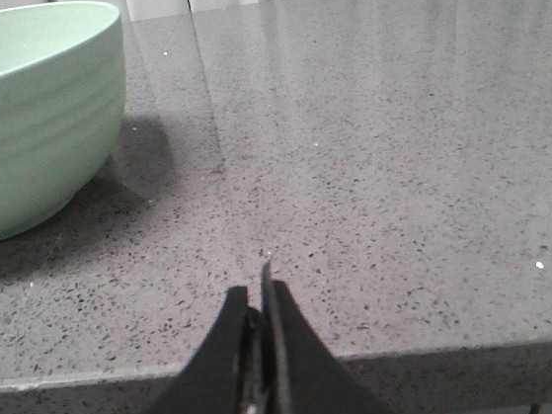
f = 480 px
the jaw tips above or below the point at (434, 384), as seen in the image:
above
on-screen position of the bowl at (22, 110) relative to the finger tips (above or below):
above
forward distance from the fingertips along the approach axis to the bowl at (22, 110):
10.7 centimeters
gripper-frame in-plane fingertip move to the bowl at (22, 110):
left 10.0 centimeters / up 2.9 centimeters
